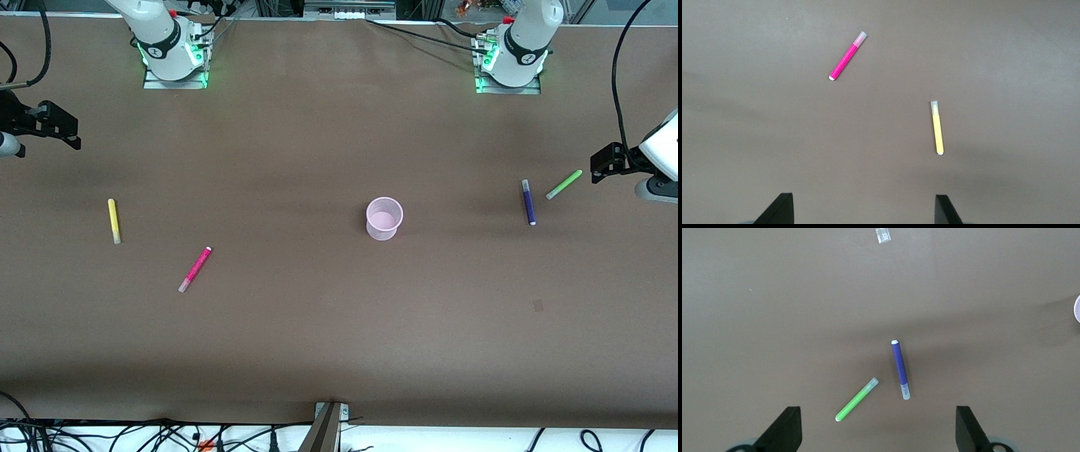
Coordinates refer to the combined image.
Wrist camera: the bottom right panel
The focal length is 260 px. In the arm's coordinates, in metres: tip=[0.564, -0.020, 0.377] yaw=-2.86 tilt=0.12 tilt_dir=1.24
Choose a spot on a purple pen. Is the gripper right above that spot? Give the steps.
Purple pen: pixel (899, 368)
Going straight down, the gripper lands at: (904, 308)
Gap right in the picture ~ -0.010 m
Gap up in the picture ~ -0.128 m
Picture right, in the arm's axes = (cos(yaw), sin(yaw)) = (cos(-2.86), sin(-2.86)) = (-0.961, -0.278)
Picture up, in the arm's axes = (-sin(yaw), cos(yaw)) = (0.278, -0.961)
Move = gap right * picture right + gap up * picture up = -0.010 * (-0.961, -0.278) + (-0.128) * (0.278, -0.961) = (-0.026, 0.126) m
Goal = tip + move = (0.564, -0.020) + (-0.026, 0.126) = (0.538, 0.106) m
Length of the move = sqrt((-0.026)**2 + 0.126**2) = 0.129 m
Lined up (within 0.02 m)? 0.129 >= 0.02, so no
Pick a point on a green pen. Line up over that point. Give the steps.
Green pen: pixel (857, 399)
Going straight down, the gripper lands at: (904, 308)
Gap right in the picture ~ -0.104 m
Gap up in the picture ~ -0.198 m
Picture right, in the arm's axes = (cos(yaw), sin(yaw)) = (cos(-2.86), sin(-2.86)) = (-0.961, -0.278)
Picture up, in the arm's axes = (-sin(yaw), cos(yaw)) = (0.278, -0.961)
Move = gap right * picture right + gap up * picture up = -0.104 * (-0.961, -0.278) + (-0.198) * (0.278, -0.961) = (0.045, 0.219) m
Goal = tip + move = (0.564, -0.020) + (0.045, 0.219) = (0.609, 0.199) m
Length of the move = sqrt(0.045**2 + 0.219**2) = 0.224 m
Lined up already (within 0.02 m)? 0.224 >= 0.02, so no
